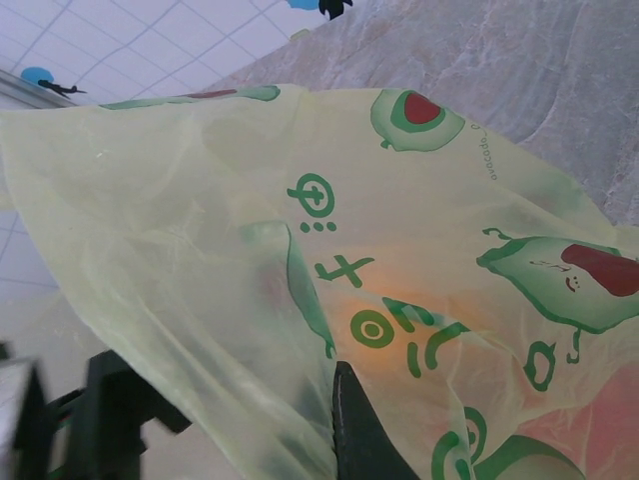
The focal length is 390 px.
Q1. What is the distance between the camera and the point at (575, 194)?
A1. about 231 mm

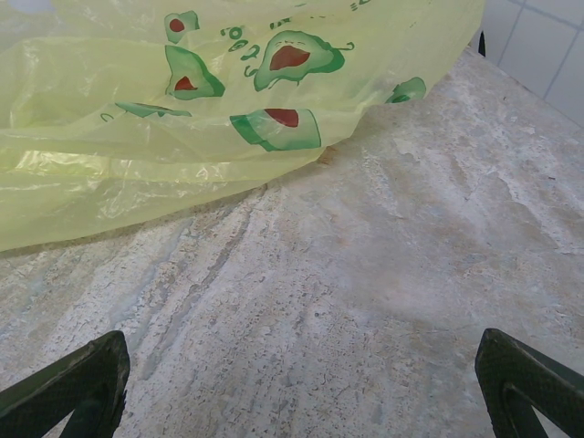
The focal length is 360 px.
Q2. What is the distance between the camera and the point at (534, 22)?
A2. about 342 mm

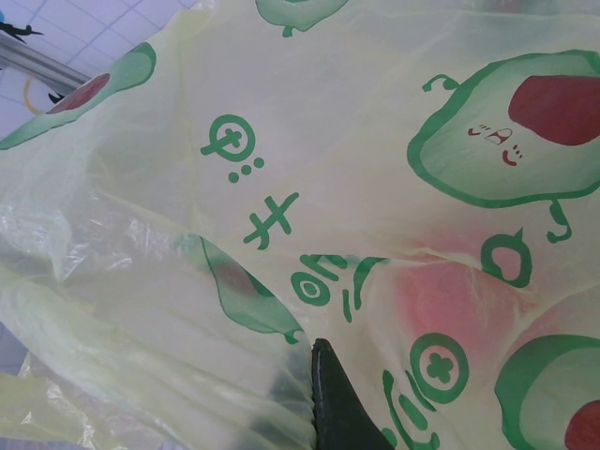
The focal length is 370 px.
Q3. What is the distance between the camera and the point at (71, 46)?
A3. about 627 mm

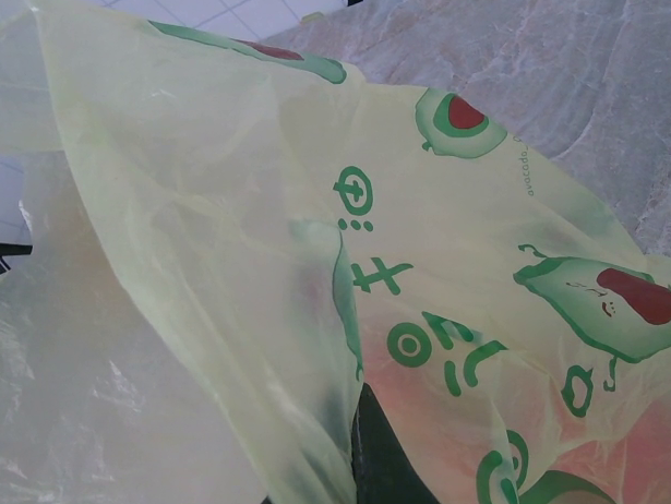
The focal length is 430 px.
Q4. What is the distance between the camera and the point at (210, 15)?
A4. about 523 mm

